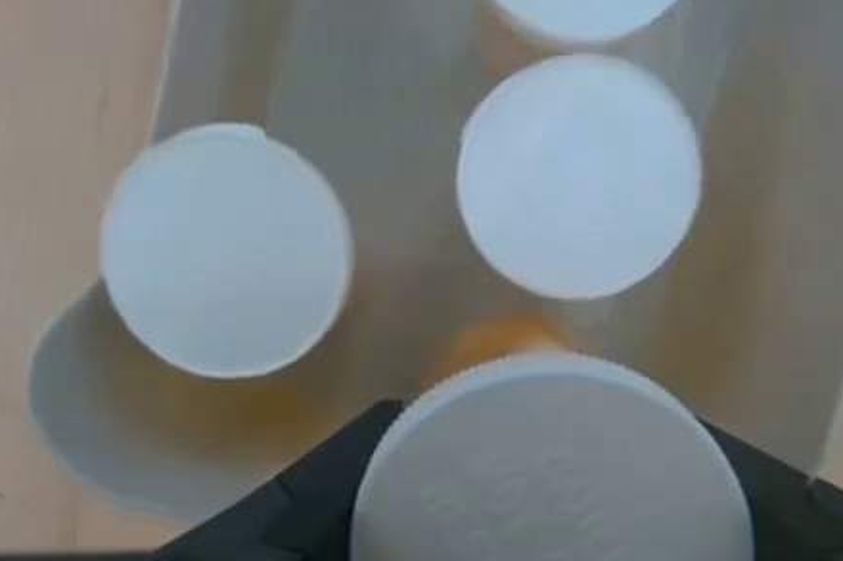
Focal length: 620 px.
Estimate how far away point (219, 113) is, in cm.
17.6
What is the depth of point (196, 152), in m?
0.109
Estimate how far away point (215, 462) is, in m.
0.132
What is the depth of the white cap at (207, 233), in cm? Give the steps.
Physical size ≈ 4.5 cm
Edges: (135, 161), (315, 341)
Size in pixels = √((315 - 135)² + (341 - 161)²) = 255 px
Depth = focal length · physical size / size in pixels = 620 · 4.5 / 255 = 10.9 cm
